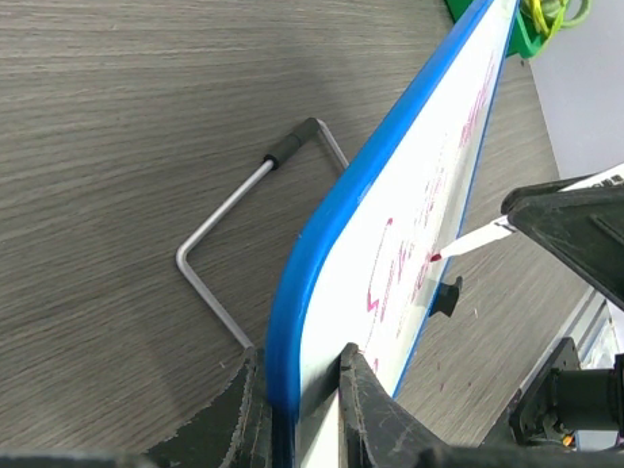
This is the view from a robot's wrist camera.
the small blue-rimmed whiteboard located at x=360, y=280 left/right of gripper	right
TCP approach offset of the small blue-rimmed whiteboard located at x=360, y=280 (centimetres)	0.8
